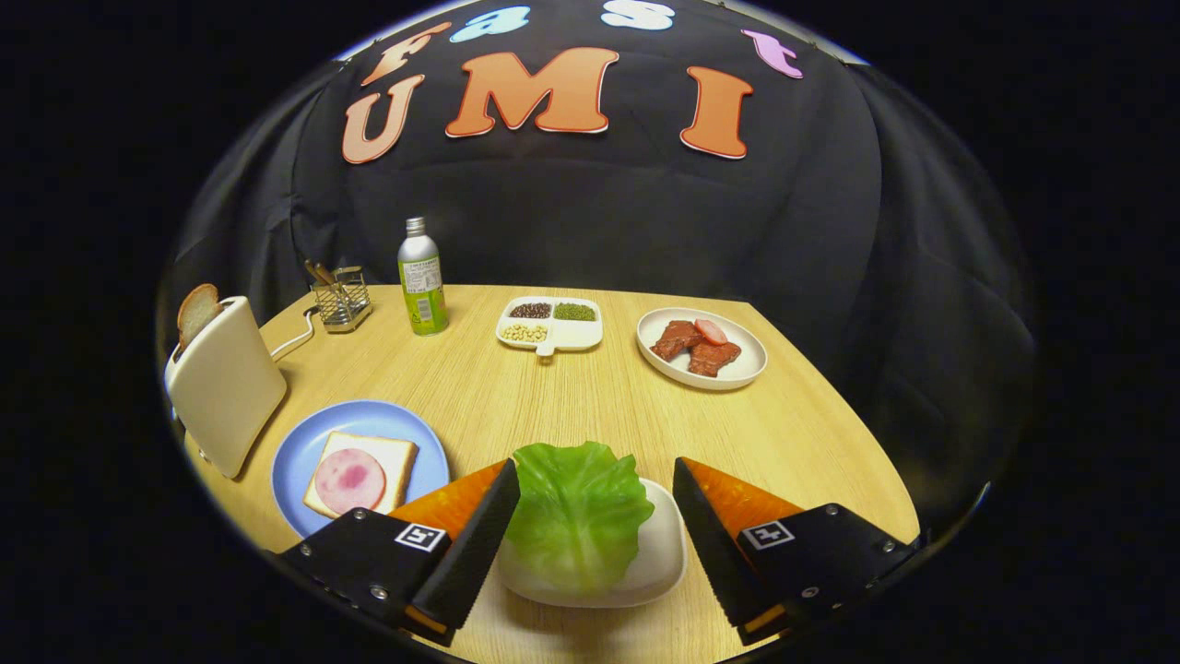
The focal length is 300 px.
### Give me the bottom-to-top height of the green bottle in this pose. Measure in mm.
About 192 mm

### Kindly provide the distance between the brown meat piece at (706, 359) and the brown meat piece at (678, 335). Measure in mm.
About 61 mm

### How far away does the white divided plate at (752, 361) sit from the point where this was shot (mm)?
About 423 mm

